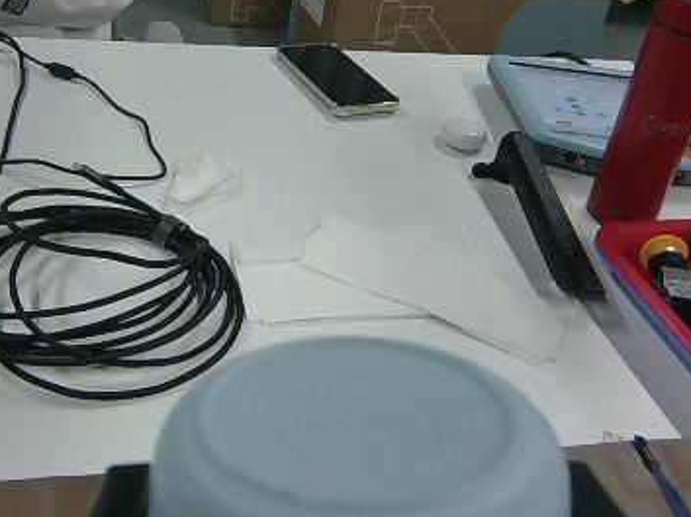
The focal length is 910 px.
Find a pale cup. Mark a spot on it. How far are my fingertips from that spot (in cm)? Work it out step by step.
Where the fingertips would meet: at (345, 506), depth ≈ 16.0 cm
Pale cup: at (363, 474), depth ≈ 11.4 cm
Ahead = object depth - fingertip depth = 11.4 - 16.0 = -4.6 cm
Right of the fingertips ≈ -0.1 cm
Down from the fingertips ≈ -2.0 cm
Total distance = sqrt(ahead^2 + right^2 + down^2) = sqrt((-4.6)^2 + (-0.1)^2 + (-2.0)^2) = 5.0 cm
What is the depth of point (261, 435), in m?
0.12
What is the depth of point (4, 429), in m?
0.56
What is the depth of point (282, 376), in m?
0.14
